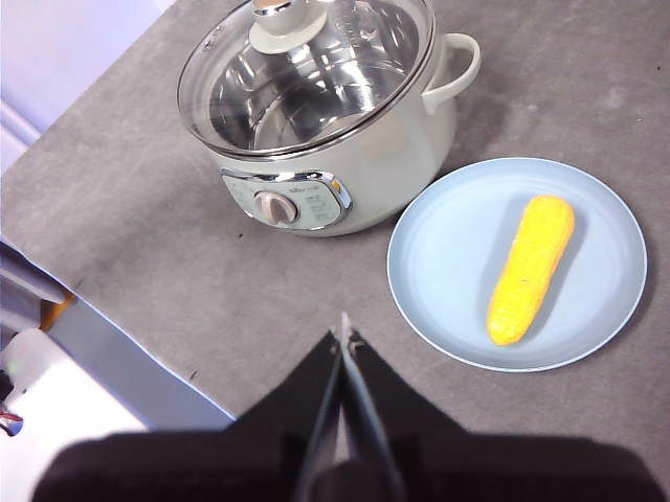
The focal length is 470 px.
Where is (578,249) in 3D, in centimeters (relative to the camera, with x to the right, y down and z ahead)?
(19.3, 0.0, 39.0)

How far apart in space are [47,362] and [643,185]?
629mm

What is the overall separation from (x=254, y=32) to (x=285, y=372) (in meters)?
0.297

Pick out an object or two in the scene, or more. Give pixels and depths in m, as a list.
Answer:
- plate (441, 260): 0.422 m

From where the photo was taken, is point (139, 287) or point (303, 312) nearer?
point (303, 312)

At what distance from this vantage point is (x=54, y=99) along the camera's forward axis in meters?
1.333

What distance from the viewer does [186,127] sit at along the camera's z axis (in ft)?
1.393

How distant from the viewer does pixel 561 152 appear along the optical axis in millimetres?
445

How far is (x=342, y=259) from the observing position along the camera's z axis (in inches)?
18.19

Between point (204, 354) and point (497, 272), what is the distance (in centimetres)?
28.2

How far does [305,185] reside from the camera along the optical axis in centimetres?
38.0

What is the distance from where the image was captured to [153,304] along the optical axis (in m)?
0.507

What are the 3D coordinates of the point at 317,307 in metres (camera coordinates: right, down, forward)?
(-0.024, 0.055, 0.443)

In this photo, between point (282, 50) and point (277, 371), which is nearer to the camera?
point (282, 50)

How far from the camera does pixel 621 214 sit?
1.234ft

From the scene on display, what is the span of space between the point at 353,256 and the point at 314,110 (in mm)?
174

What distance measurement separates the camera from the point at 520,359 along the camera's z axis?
35.7 centimetres

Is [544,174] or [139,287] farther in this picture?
[139,287]
